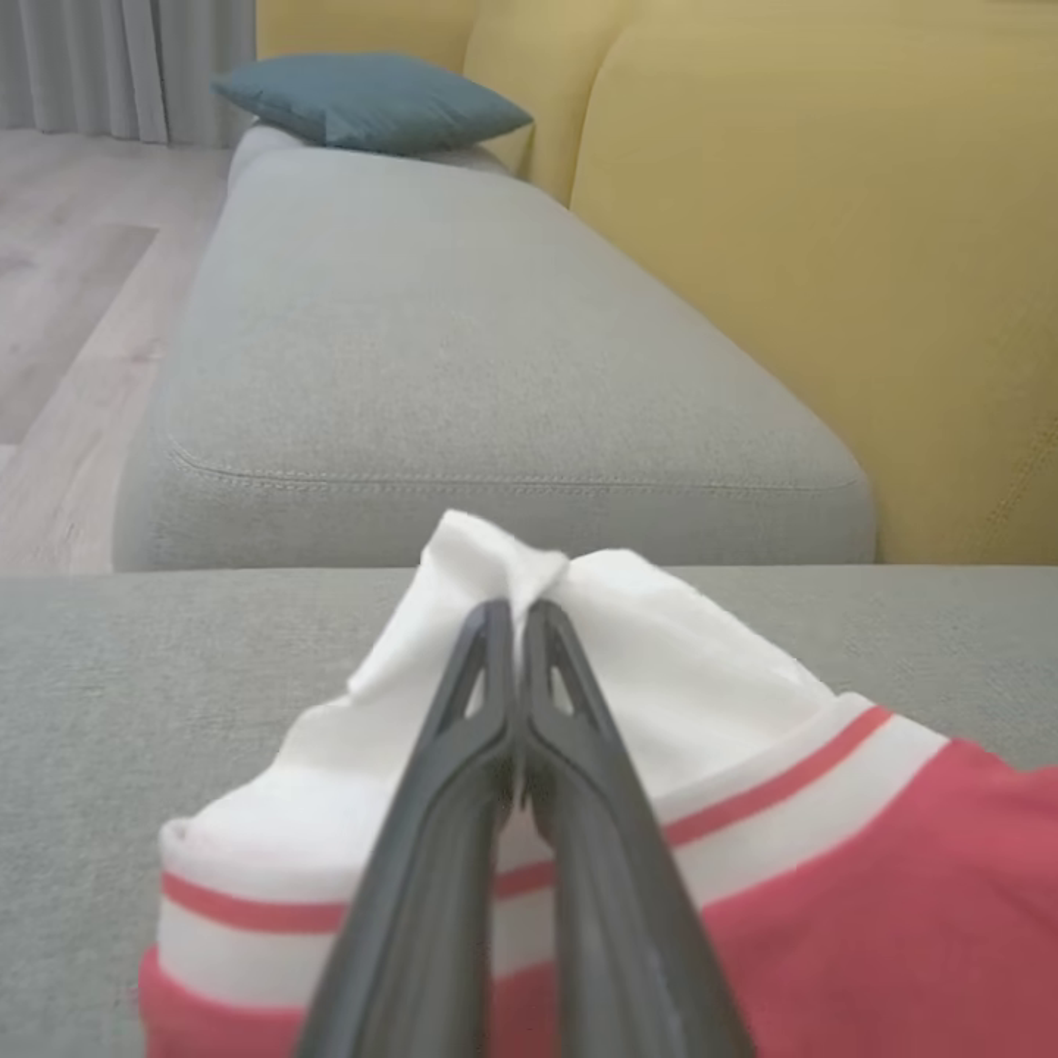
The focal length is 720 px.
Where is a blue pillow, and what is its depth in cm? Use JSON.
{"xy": [373, 100], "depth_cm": 130.9}
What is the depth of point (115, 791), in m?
0.201
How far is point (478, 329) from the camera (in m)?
0.582
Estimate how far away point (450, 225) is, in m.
0.889
